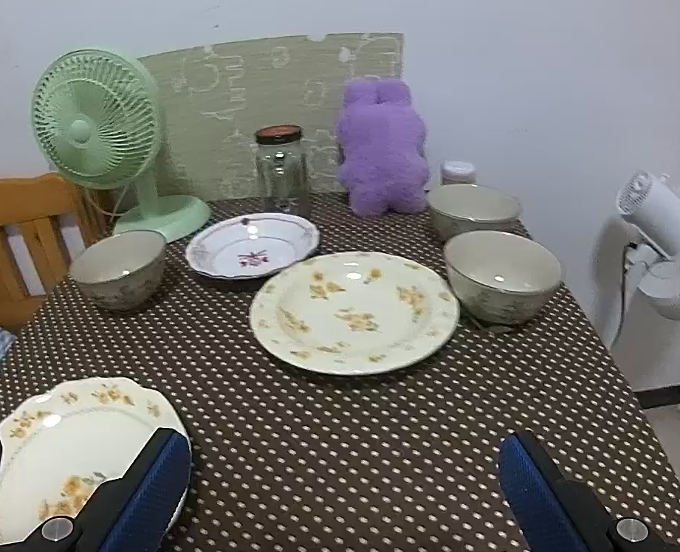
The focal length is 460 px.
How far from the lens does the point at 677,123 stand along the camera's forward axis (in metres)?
0.698

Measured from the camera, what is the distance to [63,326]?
491mm

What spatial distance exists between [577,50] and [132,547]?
865mm

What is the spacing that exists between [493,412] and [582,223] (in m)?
0.633

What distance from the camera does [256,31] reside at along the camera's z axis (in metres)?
0.651

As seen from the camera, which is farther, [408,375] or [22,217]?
[22,217]

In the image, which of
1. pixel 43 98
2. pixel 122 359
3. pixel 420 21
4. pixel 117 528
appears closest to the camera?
pixel 117 528

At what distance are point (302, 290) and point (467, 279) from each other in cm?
18.2

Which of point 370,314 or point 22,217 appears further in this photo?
point 22,217

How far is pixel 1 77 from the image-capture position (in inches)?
25.14

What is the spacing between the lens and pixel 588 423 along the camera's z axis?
33.6cm

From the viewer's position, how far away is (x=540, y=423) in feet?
1.123

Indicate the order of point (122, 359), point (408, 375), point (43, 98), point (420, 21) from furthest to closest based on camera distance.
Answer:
point (420, 21)
point (43, 98)
point (122, 359)
point (408, 375)

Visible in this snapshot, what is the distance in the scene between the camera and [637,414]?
0.337 m

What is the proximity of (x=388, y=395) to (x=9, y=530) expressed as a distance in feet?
1.140

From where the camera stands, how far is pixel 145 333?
1.558 ft

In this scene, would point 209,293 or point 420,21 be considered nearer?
point 209,293

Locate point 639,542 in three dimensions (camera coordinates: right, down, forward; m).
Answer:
(0.056, 0.048, 0.060)

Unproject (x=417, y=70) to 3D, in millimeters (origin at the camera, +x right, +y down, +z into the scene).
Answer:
(126, -340, 687)

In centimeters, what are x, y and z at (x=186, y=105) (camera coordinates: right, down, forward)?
(-26.1, -29.5, 71.1)

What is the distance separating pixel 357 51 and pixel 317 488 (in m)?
0.637

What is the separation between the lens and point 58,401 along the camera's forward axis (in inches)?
13.69

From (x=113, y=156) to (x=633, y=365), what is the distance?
1.304 meters
